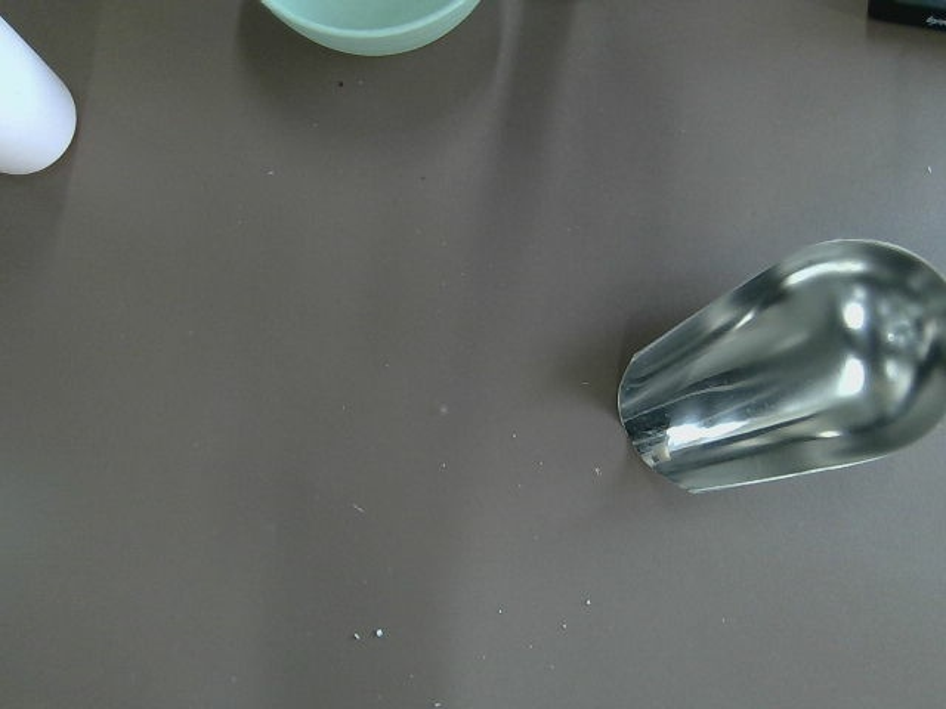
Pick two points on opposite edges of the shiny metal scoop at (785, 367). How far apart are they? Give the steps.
True span ≈ 9.5 cm
Edge pixels: (767, 268), (805, 473)
Apparent span = √((805 − 767)² + (473 − 268)²) = 208 px
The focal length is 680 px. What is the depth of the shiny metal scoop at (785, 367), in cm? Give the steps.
Depth = focal length × true span / apparent span = 680 × 9.5 / 208 = 31.1 cm
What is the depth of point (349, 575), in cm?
33.6
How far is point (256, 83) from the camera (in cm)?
35.3
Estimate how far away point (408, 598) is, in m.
0.334
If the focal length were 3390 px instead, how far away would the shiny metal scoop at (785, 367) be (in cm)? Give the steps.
Depth = focal length × true span / apparent span = 3390 × 9.5 / 208 = 154.8 cm
